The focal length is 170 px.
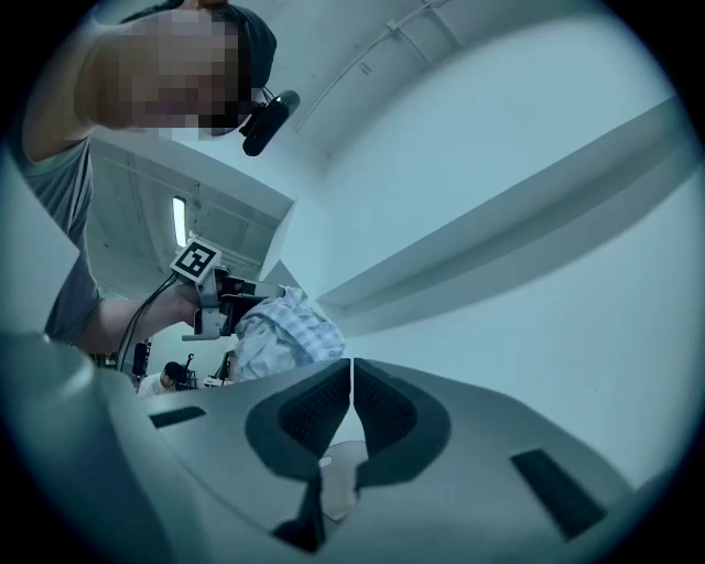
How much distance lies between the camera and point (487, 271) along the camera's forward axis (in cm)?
35.9

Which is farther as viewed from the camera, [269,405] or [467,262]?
[467,262]

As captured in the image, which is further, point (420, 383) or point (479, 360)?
point (479, 360)

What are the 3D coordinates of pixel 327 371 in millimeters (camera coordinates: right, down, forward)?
(-15, 53, 89)

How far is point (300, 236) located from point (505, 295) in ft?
2.649

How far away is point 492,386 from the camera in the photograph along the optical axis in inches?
10.43

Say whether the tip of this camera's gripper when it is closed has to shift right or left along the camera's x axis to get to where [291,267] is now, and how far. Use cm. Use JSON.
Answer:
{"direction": "left", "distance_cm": 25.0}

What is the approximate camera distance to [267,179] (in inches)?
32.82

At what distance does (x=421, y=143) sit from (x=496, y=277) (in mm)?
505

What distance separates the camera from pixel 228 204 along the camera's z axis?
186.7 cm

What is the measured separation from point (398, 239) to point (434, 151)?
0.320 metres

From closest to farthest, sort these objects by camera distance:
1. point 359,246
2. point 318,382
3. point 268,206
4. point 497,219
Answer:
1. point 318,382
2. point 497,219
3. point 359,246
4. point 268,206

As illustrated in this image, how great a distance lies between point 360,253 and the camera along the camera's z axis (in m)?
0.518

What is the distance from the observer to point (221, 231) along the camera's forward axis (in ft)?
7.500

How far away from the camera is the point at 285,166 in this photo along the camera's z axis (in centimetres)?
99.1

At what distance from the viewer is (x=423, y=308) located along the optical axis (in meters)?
0.467

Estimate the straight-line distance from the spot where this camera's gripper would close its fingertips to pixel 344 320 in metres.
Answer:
0.628

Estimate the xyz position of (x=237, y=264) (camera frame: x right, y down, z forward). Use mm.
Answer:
(-2003, -269, 2525)

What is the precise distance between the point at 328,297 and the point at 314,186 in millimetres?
931

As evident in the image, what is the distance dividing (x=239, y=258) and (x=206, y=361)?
3.966 m

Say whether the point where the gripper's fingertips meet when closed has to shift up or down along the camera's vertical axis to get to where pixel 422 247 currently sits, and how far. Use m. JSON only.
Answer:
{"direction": "up", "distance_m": 0.136}

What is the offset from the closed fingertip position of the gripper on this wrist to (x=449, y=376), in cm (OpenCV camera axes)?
(24.7, 18.5, 23.9)

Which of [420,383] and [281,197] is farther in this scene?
[281,197]

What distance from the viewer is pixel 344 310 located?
29.31 inches

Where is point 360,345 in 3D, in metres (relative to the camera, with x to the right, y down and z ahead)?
(0.027, 0.245, 0.603)

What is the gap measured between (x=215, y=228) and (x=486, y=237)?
3297mm

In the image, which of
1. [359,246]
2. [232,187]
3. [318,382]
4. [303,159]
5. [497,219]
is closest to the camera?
[318,382]
